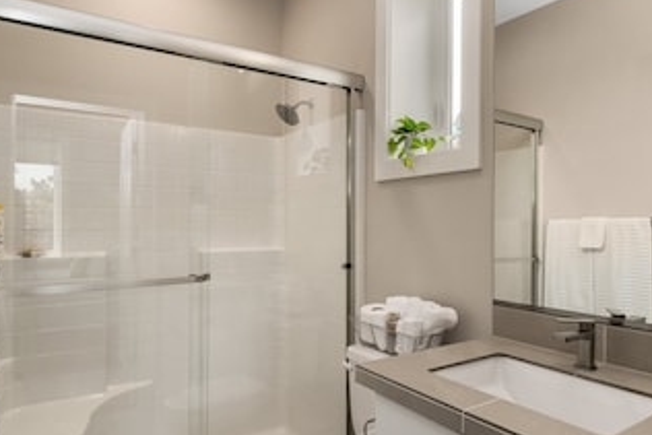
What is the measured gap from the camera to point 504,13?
140 cm

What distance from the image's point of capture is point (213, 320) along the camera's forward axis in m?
2.07

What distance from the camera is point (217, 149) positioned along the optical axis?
2.08 m

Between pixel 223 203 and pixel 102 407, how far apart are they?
94cm

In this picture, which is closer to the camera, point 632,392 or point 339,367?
point 632,392

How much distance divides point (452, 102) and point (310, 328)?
3.91 feet

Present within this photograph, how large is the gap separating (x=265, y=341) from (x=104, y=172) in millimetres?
978

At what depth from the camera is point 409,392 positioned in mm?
996

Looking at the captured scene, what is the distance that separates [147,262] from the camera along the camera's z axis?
78.0 inches

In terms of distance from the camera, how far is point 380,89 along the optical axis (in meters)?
1.89

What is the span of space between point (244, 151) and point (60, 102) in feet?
2.30

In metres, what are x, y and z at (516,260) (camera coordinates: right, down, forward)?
(0.59, 0.13, 1.38)

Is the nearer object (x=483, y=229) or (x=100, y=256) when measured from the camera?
(x=483, y=229)

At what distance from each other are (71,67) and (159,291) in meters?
0.92

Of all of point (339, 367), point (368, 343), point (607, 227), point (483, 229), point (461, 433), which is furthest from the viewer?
point (339, 367)

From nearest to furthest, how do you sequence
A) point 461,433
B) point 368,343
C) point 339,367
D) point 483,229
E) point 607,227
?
point 461,433 → point 607,227 → point 483,229 → point 368,343 → point 339,367

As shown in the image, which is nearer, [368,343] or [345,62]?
[368,343]

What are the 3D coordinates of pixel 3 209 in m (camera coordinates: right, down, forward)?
(-1.11, -0.03, 1.75)

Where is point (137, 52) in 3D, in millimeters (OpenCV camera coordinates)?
(-703, -632, 1870)

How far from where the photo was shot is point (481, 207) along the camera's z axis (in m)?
1.49

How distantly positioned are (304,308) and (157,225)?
0.73 m

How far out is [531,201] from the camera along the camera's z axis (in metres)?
1.33

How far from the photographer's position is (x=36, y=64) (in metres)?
1.79
